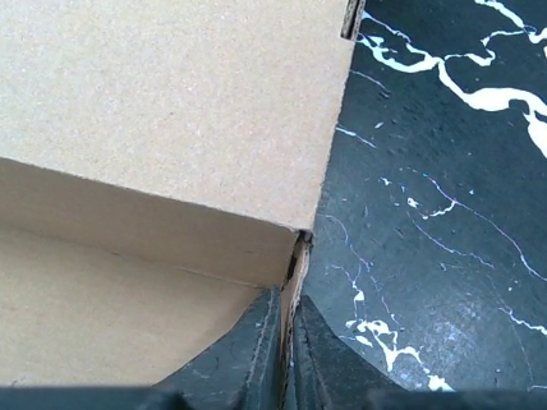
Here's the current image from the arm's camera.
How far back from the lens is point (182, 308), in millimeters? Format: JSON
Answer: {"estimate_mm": 174}
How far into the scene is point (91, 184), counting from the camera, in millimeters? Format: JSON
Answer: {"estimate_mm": 130}
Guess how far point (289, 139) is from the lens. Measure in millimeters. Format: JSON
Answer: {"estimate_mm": 132}
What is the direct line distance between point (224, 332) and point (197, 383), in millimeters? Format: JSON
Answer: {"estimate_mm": 93}
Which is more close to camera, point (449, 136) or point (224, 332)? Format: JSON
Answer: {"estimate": "point (224, 332)"}
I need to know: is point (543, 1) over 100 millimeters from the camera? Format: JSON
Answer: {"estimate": true}
